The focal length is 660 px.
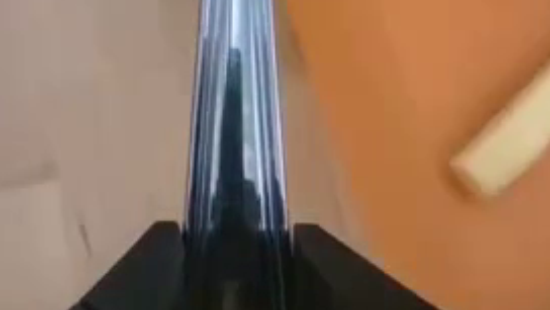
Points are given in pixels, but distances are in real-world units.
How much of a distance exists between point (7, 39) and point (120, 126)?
0.05 m

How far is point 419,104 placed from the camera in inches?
9.73

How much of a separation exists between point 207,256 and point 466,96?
174mm

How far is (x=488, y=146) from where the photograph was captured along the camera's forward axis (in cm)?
23.7

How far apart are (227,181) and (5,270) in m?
0.13

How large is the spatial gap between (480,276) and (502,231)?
0.73 inches

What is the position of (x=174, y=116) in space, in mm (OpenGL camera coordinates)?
(-36, 13, -227)

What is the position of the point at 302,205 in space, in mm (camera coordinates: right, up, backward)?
(8, -17, -229)

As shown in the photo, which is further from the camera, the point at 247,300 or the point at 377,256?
the point at 377,256

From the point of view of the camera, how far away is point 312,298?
9.0 centimetres

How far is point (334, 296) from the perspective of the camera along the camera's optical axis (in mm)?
82

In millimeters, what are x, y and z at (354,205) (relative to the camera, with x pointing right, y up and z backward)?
(26, -17, -232)

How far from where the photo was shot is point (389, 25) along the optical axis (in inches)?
9.97

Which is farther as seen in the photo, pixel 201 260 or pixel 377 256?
pixel 377 256

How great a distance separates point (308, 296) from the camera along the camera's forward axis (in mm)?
91

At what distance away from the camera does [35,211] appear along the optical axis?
0.21 meters

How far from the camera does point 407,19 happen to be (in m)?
0.26

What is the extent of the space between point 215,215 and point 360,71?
0.15 m

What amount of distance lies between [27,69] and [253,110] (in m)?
0.14

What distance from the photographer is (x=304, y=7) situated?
0.25 meters
